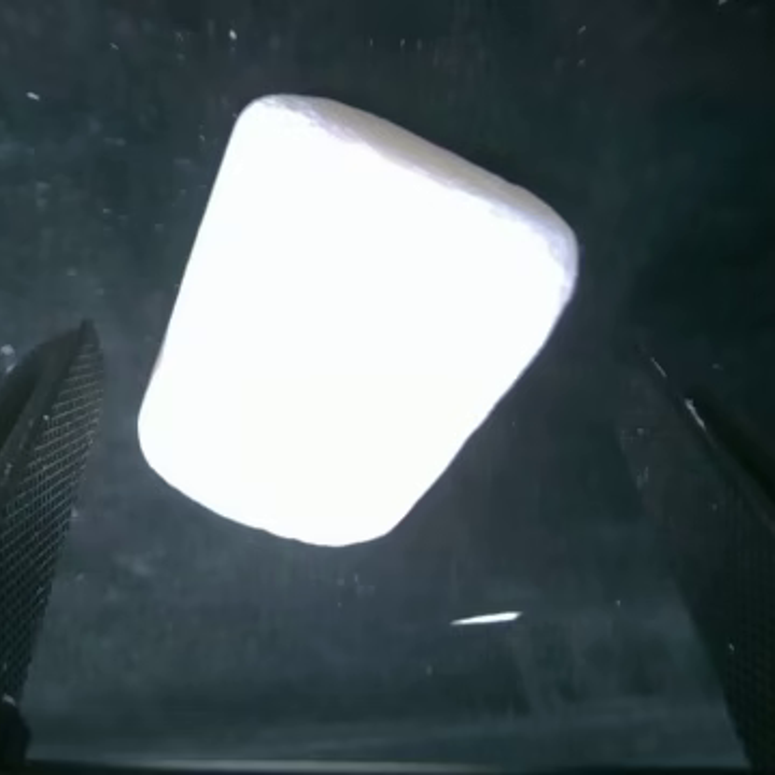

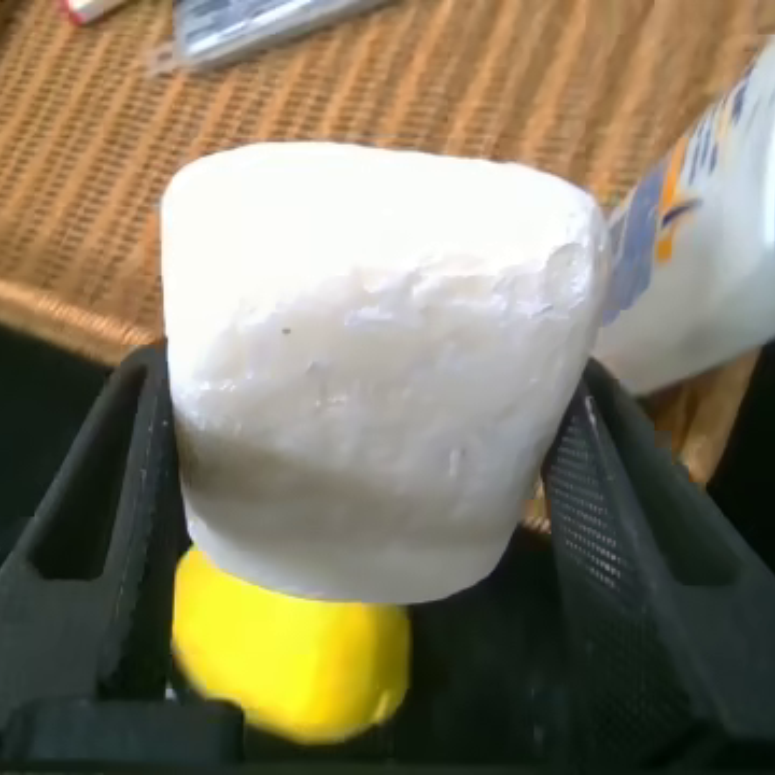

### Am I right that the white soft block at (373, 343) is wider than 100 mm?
No.

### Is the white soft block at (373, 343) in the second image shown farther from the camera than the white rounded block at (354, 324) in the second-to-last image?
No.

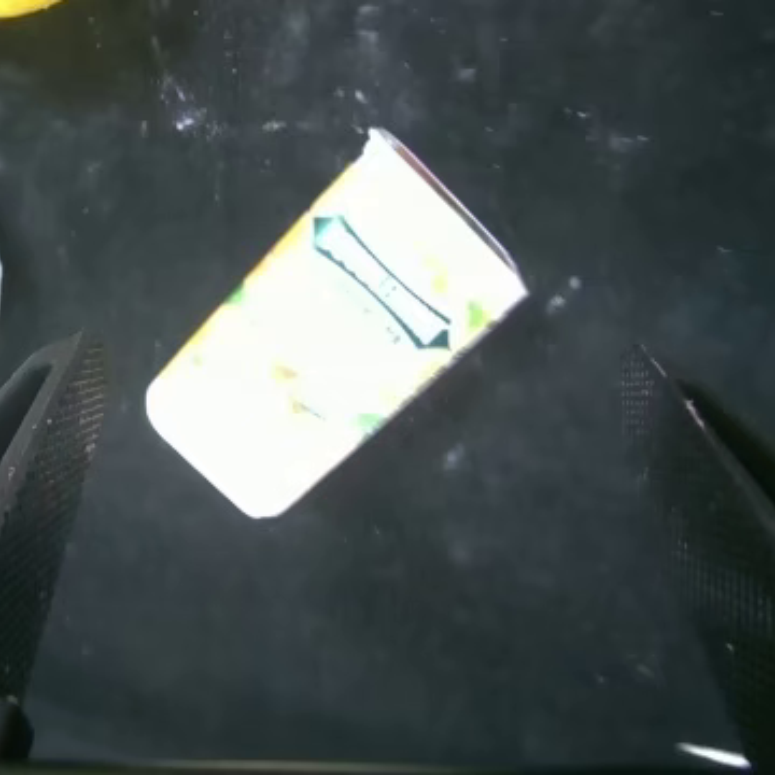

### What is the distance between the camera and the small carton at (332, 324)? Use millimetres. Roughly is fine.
~141 mm.

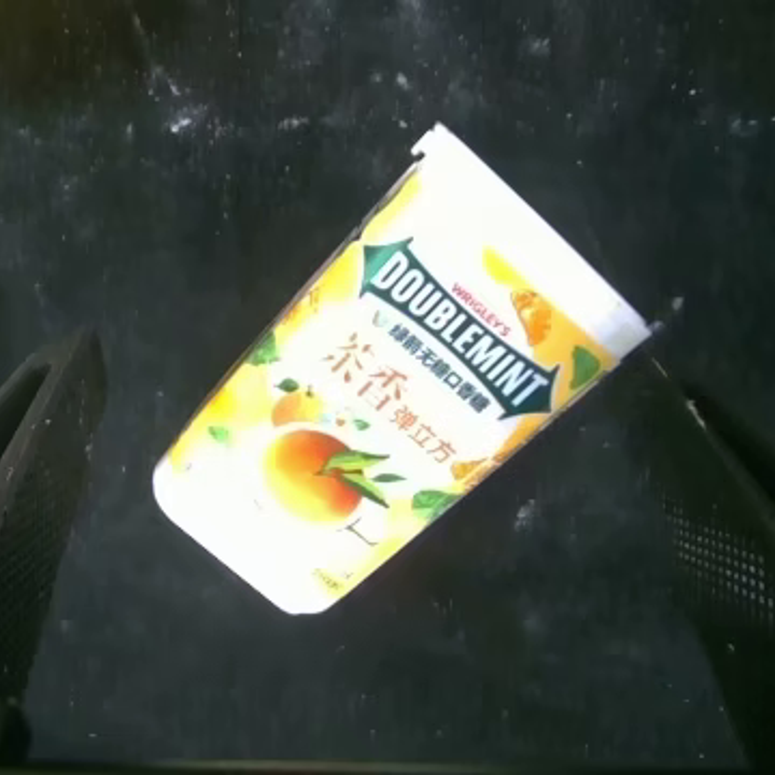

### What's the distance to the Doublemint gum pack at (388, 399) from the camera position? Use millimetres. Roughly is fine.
~109 mm.

